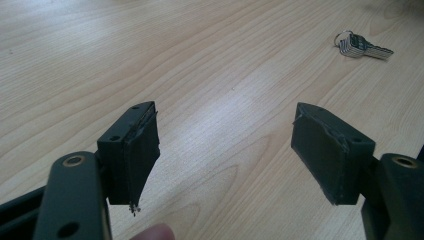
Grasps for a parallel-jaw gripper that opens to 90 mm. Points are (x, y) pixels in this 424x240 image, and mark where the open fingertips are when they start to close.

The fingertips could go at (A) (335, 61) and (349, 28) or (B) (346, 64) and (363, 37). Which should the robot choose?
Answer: B

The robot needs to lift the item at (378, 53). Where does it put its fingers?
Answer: [[339, 62], [370, 37]]

